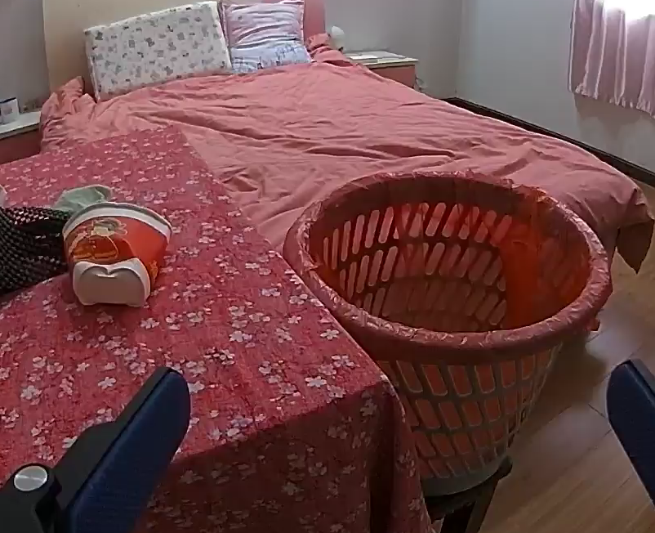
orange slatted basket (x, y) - (450, 266)
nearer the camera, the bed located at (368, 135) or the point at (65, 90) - the bed located at (368, 135)
